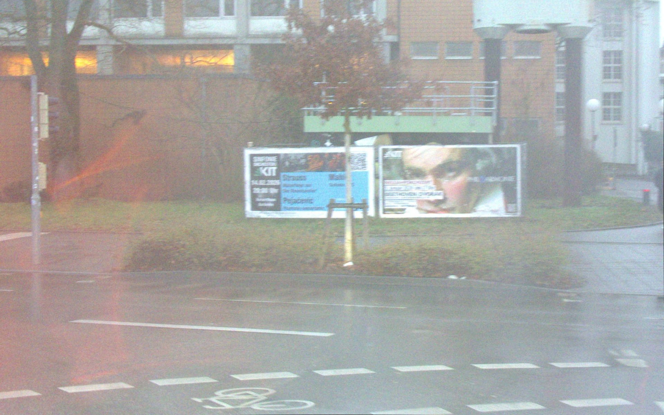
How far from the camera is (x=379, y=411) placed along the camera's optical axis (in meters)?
8.26

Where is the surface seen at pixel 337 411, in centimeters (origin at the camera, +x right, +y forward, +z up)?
(5, 838, -146)

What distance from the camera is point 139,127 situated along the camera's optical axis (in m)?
45.0

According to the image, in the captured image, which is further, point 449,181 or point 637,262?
point 449,181

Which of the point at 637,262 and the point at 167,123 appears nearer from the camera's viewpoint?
the point at 637,262

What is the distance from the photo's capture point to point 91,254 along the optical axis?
23792 mm

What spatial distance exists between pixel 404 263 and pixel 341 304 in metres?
1.45

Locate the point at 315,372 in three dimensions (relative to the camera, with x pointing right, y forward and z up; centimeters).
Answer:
(-12, 1002, -143)

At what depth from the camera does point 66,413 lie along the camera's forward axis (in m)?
8.02

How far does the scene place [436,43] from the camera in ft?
187

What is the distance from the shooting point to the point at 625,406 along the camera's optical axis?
860cm

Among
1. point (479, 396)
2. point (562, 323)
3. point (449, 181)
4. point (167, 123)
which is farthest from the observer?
point (167, 123)

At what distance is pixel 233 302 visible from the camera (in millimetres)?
19925

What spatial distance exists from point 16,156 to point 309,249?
28998 millimetres

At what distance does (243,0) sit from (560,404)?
50.8 metres

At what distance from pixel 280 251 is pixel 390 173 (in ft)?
30.2

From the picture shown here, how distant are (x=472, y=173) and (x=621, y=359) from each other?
18687 millimetres

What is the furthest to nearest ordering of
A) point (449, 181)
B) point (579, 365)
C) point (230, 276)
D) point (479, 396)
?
point (449, 181), point (230, 276), point (579, 365), point (479, 396)

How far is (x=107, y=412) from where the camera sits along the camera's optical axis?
8.24m

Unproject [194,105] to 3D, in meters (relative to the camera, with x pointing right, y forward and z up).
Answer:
(-5.10, 44.55, 3.64)

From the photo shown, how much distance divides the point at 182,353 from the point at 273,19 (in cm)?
4795

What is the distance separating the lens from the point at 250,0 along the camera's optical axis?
57.5 meters

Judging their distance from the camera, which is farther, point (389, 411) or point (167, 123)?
point (167, 123)
